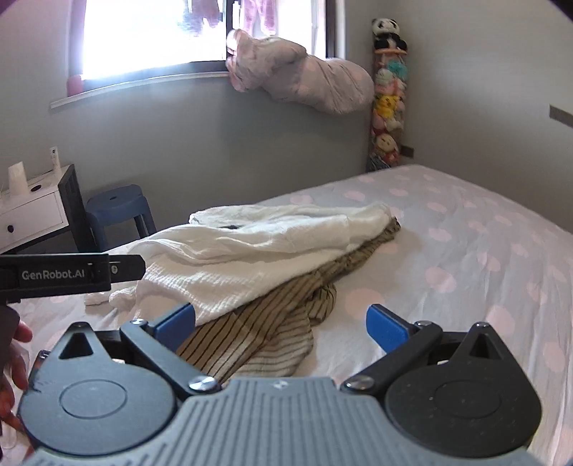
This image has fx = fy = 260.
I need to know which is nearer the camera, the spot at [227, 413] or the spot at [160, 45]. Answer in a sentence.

Of the two, the spot at [227, 413] and the spot at [160, 45], the one nearest the camera is the spot at [227, 413].

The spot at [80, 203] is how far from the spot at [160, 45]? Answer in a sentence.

From the spot at [160, 45] to the spot at [80, 203] it is 921mm.

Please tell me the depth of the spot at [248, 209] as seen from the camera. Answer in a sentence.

The camera sees the spot at [248, 209] at a depth of 669mm.

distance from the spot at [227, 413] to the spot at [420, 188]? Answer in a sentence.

The Euclidean distance from the spot at [227, 413] to the spot at [420, 188] measures 1008mm.

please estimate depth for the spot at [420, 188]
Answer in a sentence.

In this image, the depth of the spot at [420, 188] is roughly 878mm.

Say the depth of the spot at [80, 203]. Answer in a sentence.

The distance between the lens and the spot at [80, 203] is 910mm.

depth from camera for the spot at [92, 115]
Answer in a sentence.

The distance between the lens and the spot at [92, 115] is 877mm.

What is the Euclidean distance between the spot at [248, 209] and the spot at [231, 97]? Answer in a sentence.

The Euclidean distance from the spot at [248, 209] to the spot at [231, 97] measures 912mm.

